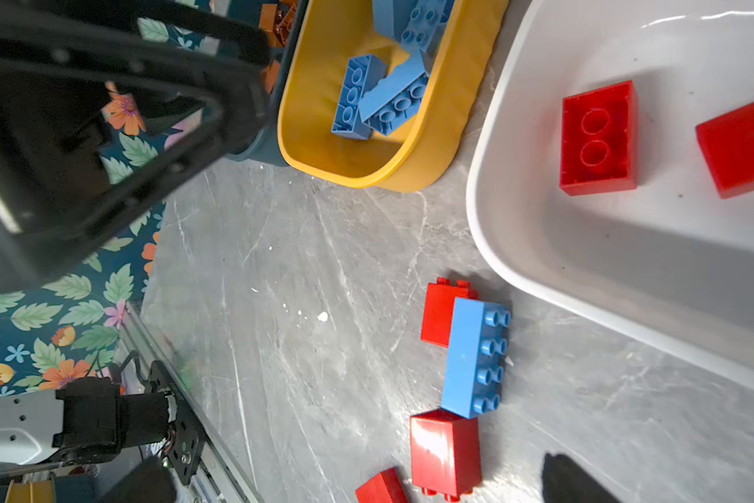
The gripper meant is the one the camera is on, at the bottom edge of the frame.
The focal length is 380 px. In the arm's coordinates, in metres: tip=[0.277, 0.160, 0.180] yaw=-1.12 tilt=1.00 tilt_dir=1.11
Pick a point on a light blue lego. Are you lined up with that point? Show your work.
Light blue lego: pixel (470, 397)
Spot straight below the gripper: (559, 419)
Error right in the picture ≈ -0.037 m
Error up in the picture ≈ 0.010 m
Picture right, in the arm's axes = (cos(yaw), sin(yaw)) = (cos(-1.12), sin(-1.12)) = (0.436, -0.900)
Picture up, in the arm's axes = (-sin(yaw), cos(yaw)) = (0.900, 0.436)
Move = error right × picture right + error up × picture up = -0.037 × (0.436, -0.900) + 0.010 × (0.900, 0.436) = (-0.007, 0.038) m
Target = tip + move = (0.277, 0.160) + (-0.007, 0.038) = (0.270, 0.198) m
Distance to move = √((-0.007)² + 0.038²) = 0.039 m
Lined up (within 0.02 m)? 0.039 ≥ 0.02, so no
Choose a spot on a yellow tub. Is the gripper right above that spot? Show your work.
Yellow tub: pixel (402, 160)
Spot straight below the gripper: (559, 419)
Error right in the picture ≈ -0.052 m
Error up in the picture ≈ 0.142 m
Picture right, in the arm's axes = (cos(yaw), sin(yaw)) = (cos(-1.12), sin(-1.12)) = (0.436, -0.900)
Picture up, in the arm's axes = (-sin(yaw), cos(yaw)) = (0.900, 0.436)
Move = error right × picture right + error up × picture up = -0.052 × (0.436, -0.900) + 0.142 × (0.900, 0.436) = (0.105, 0.109) m
Target = tip + move = (0.277, 0.160) + (0.105, 0.109) = (0.382, 0.269) m
Distance to move = √(0.105² + 0.109²) = 0.151 m
Lined up (within 0.02 m)? 0.151 ≥ 0.02, so no
